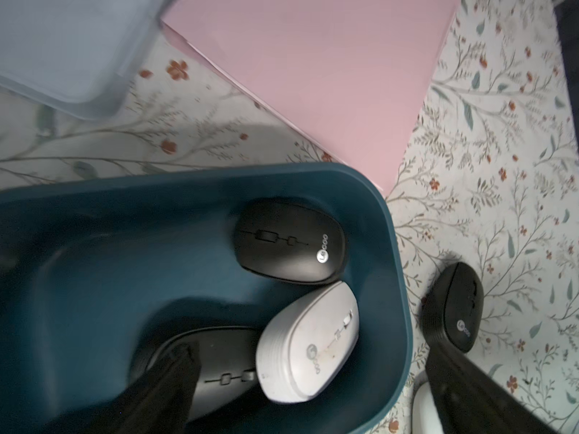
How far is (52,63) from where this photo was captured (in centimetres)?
15.6

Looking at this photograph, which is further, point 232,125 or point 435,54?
point 435,54

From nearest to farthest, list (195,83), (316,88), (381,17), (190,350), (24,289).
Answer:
(190,350)
(24,289)
(195,83)
(316,88)
(381,17)

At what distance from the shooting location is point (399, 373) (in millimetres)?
158

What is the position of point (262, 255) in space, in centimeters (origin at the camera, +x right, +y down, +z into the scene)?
(-1.9, 2.7, 18.5)

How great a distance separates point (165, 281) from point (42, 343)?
70 millimetres

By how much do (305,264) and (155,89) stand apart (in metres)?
0.171

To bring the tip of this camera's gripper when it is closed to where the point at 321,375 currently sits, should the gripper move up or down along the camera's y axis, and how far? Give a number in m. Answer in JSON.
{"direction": "down", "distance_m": 0.051}

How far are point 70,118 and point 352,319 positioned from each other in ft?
0.813

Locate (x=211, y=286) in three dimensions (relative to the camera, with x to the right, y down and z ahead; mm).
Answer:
(-58, 50, 191)

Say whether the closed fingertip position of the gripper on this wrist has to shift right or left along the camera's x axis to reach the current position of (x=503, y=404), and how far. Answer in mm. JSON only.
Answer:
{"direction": "right", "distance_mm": 47}

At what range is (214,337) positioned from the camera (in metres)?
0.165

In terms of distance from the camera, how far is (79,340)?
166 millimetres

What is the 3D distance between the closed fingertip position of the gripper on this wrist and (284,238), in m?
0.097

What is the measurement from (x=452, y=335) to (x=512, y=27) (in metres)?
0.437

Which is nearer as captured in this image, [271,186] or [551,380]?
[271,186]

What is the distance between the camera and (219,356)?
0.162 meters

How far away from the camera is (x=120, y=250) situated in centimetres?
17.7

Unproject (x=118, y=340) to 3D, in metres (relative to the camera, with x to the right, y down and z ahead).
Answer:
(-0.113, 0.077, 0.172)

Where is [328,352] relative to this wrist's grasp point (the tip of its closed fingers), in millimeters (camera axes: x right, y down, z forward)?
(20, 39, 75)

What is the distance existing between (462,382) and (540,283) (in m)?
0.379

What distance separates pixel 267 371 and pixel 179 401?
0.081 metres

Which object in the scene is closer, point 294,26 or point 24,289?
point 24,289

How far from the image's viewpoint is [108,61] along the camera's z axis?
0.164 metres

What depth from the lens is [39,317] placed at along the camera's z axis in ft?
0.525

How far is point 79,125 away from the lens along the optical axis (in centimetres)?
18.2

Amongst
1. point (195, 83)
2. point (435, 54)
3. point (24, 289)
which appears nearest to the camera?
point (24, 289)
